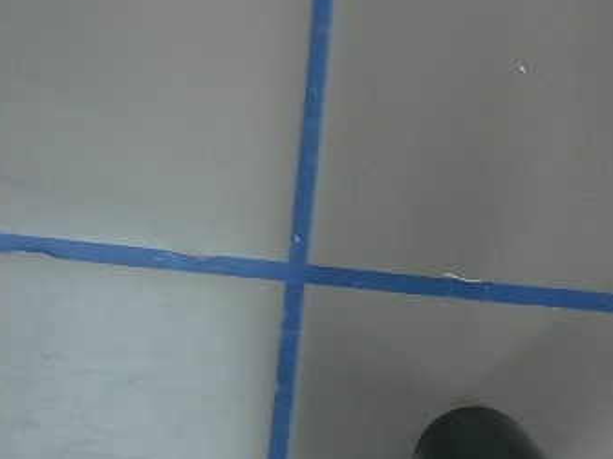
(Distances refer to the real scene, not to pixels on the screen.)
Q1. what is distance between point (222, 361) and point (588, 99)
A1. About 9.1 in.

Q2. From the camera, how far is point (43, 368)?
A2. About 17.2 in.

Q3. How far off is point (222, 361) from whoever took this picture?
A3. About 17.2 in.

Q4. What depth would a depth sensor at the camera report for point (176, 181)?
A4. About 16.9 in.

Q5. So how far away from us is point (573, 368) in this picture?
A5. About 17.3 in.

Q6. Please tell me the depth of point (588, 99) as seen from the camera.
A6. About 16.8 in.

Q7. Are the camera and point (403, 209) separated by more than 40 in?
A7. No.

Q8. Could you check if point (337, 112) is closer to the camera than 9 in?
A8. No.

